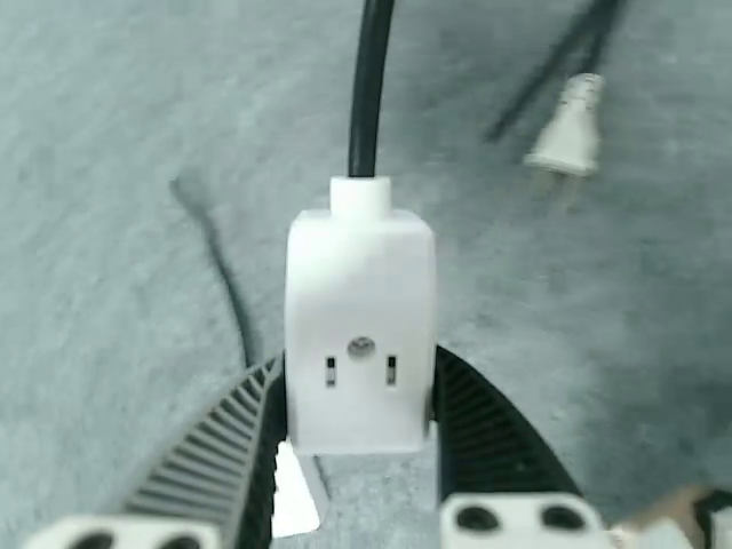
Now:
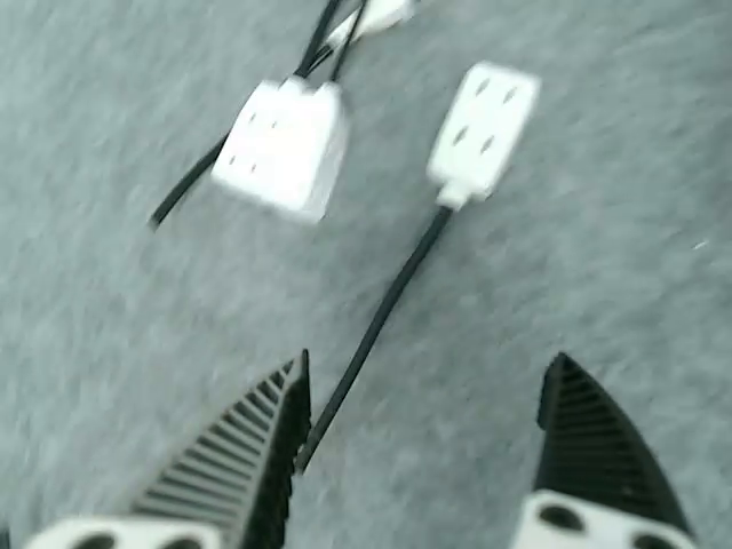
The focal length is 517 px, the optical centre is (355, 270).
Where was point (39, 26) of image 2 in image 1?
out of view
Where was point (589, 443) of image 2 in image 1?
on the gripper
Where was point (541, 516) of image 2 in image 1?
on the gripper
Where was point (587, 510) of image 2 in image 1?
on the gripper
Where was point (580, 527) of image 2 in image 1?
on the gripper
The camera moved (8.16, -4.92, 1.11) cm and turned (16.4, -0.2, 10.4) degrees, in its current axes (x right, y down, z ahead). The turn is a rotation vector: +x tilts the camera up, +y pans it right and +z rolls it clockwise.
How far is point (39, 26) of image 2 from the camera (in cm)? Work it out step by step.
Same point in image 1: out of view, so can't triangulate
Estimated depth ≈ 25.6 cm
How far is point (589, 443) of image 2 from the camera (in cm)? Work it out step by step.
Same point in image 1: it moves with the camera, so can't triangulate
Estimated depth ≈ 9.2 cm
